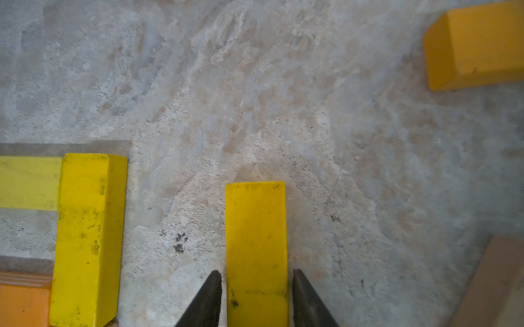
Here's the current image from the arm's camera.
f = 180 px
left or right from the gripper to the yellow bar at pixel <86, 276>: left
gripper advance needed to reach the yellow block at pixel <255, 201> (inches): 0.4
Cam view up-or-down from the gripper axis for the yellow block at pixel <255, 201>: up
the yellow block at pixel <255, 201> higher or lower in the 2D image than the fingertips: higher
